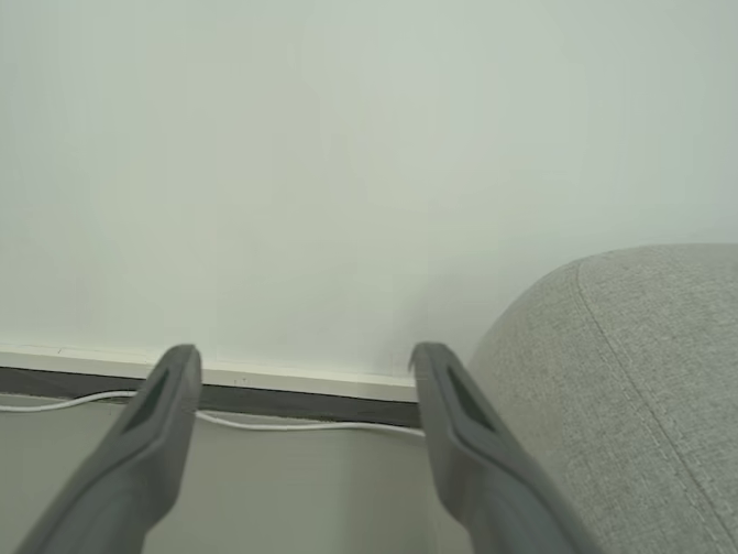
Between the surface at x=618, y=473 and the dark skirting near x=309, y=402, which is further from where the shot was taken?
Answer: the dark skirting near x=309, y=402
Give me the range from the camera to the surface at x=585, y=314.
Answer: 26.5 cm
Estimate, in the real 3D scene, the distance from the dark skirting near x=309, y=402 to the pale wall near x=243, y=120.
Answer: 27.9 cm
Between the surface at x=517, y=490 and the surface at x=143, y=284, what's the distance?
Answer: 45.2 cm
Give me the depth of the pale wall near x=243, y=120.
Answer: 39.6 cm
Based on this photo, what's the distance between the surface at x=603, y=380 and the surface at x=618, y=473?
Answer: 4.1 cm
